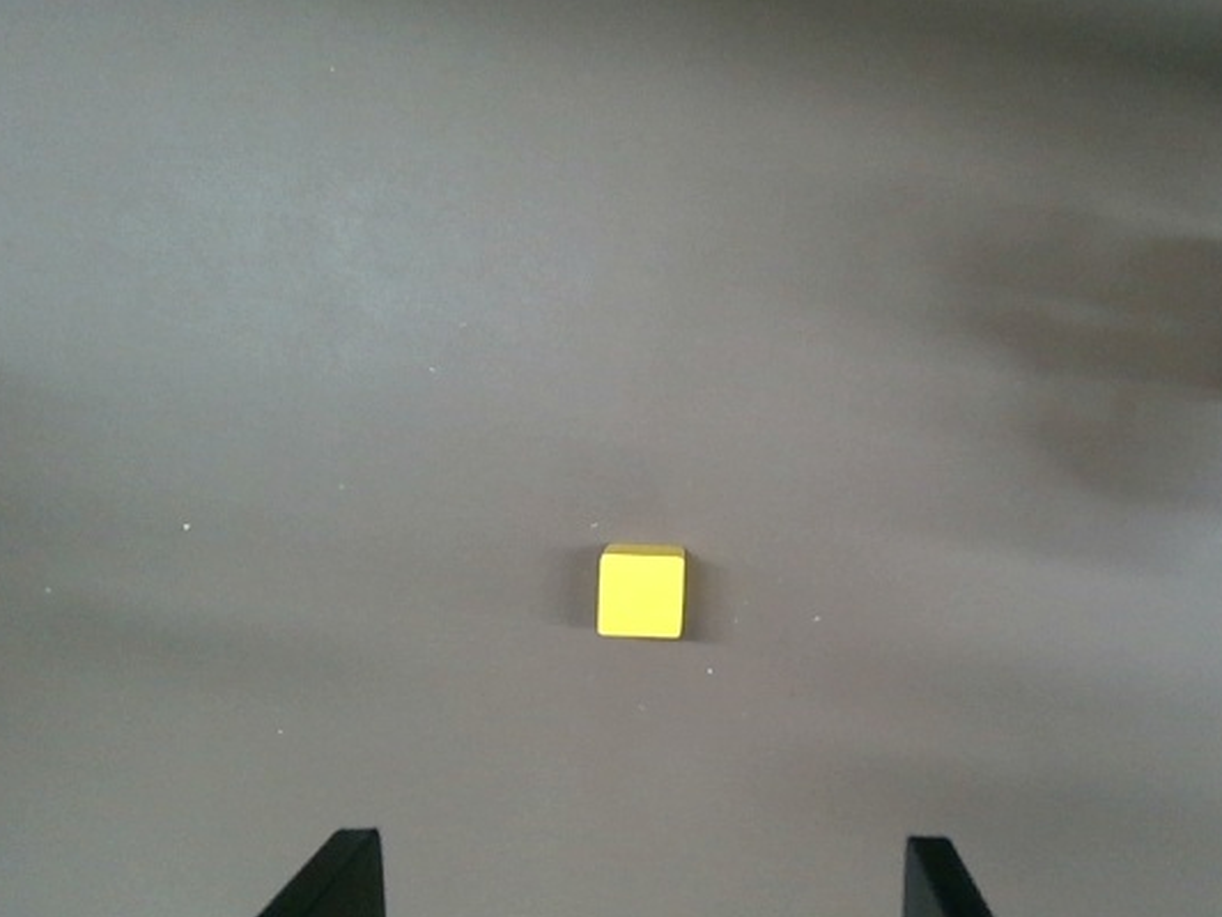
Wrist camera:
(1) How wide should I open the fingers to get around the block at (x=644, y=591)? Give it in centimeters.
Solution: about 5.3 cm
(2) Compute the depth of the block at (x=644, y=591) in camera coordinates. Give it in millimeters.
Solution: about 526 mm
